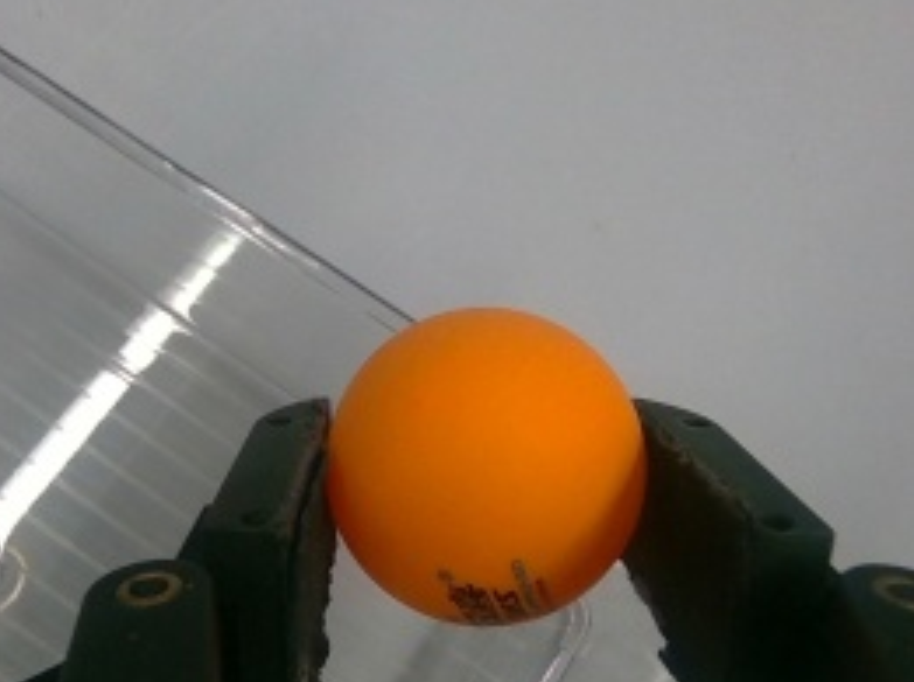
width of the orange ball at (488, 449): 3 cm
